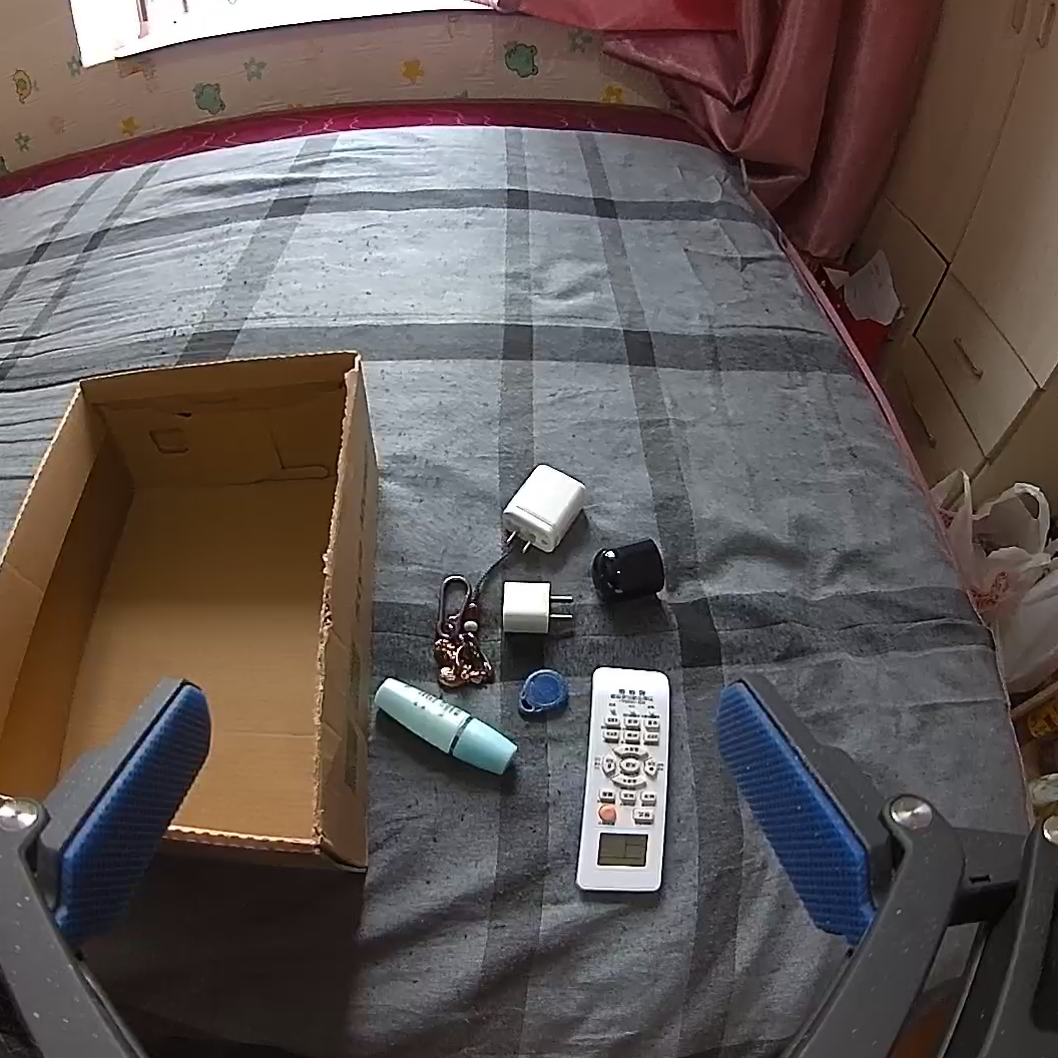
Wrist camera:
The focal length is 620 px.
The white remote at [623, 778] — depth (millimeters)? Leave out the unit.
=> 316
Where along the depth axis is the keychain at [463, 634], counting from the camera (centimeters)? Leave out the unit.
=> 39
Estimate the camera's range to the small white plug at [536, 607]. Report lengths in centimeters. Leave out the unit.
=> 38
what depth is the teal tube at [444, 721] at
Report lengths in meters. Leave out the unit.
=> 0.34
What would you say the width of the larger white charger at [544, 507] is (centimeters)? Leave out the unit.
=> 5
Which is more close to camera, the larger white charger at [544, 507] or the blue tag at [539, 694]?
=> blue tag
